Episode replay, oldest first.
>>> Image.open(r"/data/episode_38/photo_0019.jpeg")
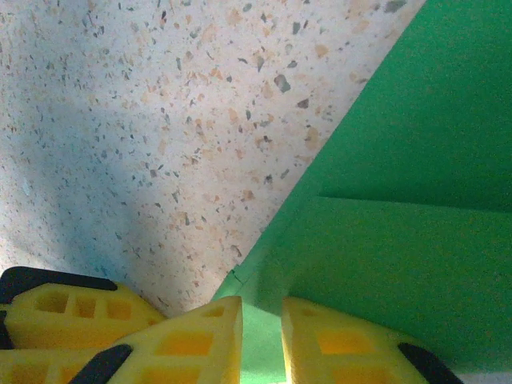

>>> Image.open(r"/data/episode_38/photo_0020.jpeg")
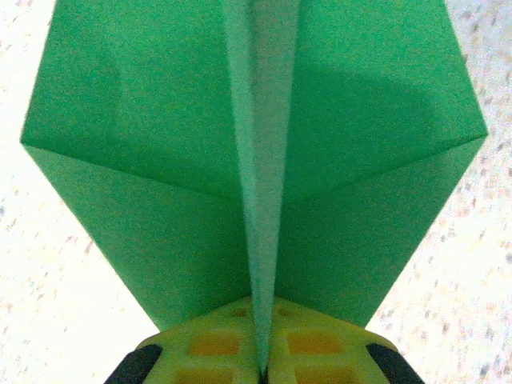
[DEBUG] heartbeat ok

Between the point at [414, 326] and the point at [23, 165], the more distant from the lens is the point at [23, 165].
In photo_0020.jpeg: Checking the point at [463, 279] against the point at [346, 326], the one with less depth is the point at [346, 326].
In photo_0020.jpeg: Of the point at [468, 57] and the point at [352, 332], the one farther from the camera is the point at [468, 57].
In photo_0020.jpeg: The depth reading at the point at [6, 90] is 16.1 cm.
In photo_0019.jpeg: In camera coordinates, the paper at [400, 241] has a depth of 6.6 cm.
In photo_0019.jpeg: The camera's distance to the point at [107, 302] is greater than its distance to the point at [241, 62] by 4.1 cm.
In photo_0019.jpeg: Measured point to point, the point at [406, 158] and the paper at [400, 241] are 1.7 cm apart.
